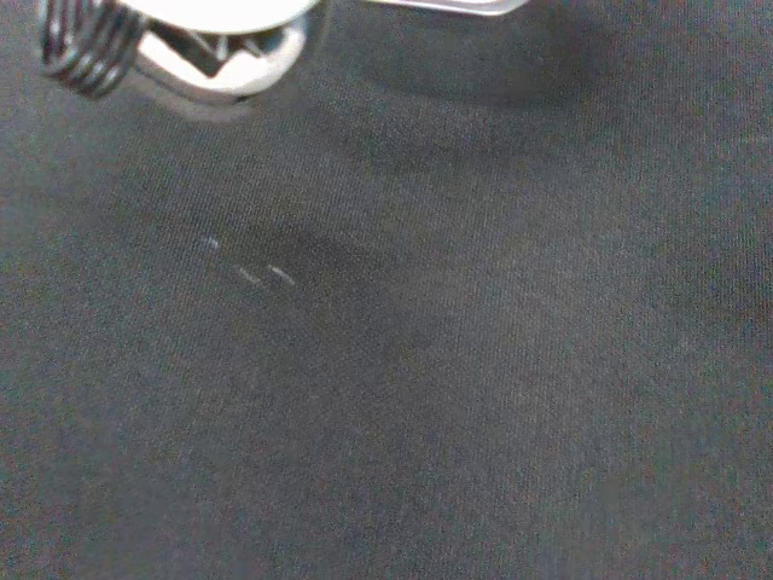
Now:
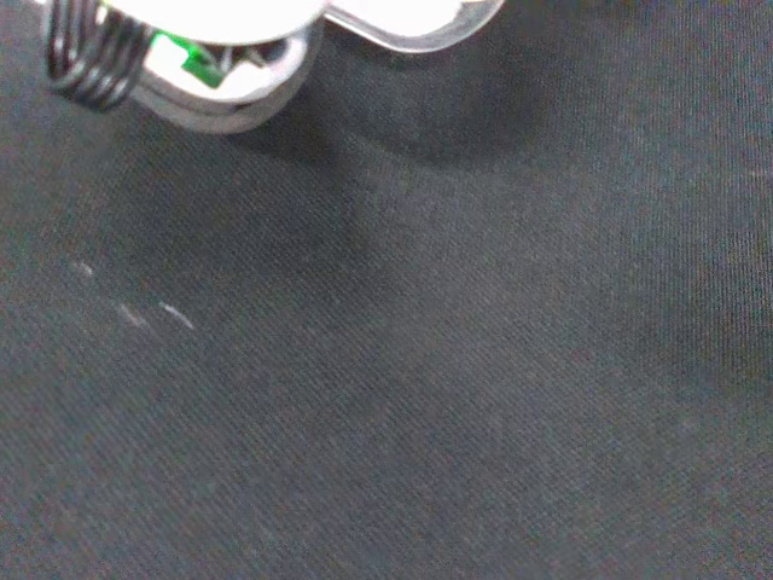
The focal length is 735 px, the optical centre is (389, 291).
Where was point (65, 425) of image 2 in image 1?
[208, 356]
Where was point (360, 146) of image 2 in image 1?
[415, 137]
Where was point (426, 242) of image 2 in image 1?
[470, 210]
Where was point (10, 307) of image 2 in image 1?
[160, 273]
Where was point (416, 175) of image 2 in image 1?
[460, 158]
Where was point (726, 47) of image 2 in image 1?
[723, 34]
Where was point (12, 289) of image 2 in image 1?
[161, 259]
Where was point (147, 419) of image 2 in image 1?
[266, 351]
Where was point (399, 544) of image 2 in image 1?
[456, 437]
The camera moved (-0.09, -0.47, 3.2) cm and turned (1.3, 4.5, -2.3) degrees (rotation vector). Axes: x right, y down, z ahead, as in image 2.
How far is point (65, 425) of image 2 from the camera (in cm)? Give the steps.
Same point in image 1: (208, 356)
Lens distortion: small
Corrected for the turn = (208, 356) rotated by (-1.3, -4.5, 2.3) degrees = (142, 366)
Shift in x = 142 - 65 = 77 px
Pixels from centre = 142 - 389 = -247 px
Depth = (focal length * move right - pixels from centre * move ahead) / shift = (735 * (-0.09) - (-247) * 3.2) / 77 = (-66.15 - (-790.4)) / 77 = 724.25 / 77 = 9.4 cm
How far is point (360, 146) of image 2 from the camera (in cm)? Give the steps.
Same point in image 1: (415, 137)
Lens distortion: small
Corrected for the turn = (415, 137) rotated by (-1.3, -4.5, 2.3) degrees = (363, 154)
Shift in y = 154 - 146 = 8 px, too small to triangulate
Estimated depth ~ 12.5 cm
